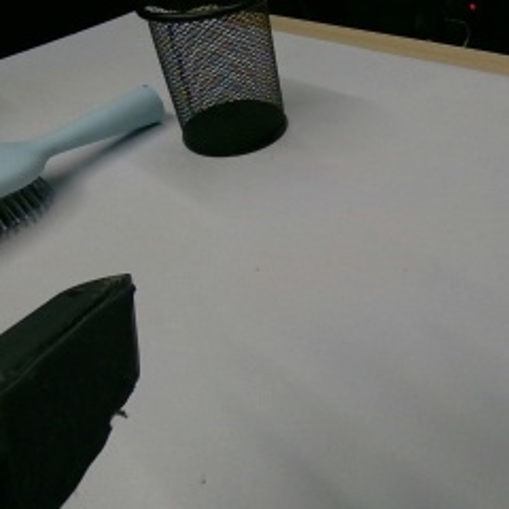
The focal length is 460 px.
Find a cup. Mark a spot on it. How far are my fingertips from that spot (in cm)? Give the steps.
Where the fingertips would meet: at (351, 290), depth ~ 11.2 cm
Cup: at (211, 37), depth ~ 28.0 cm
Forward = object depth - fingertip depth = 28.0 - 11.2 = 16.8 cm
Right of the fingertips ~ -7.2 cm
Down from the fingertips ~ -14.2 cm
Total distance = sqrt(forward**2 + right**2 + down**2) = sqrt(16.8**2 + (-7.2)**2 + (-14.2)**2) = 23.1 cm
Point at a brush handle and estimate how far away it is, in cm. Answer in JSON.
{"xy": [132, 111], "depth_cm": 36.3}
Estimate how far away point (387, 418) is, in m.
0.18
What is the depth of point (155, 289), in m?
0.24
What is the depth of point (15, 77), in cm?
50.9
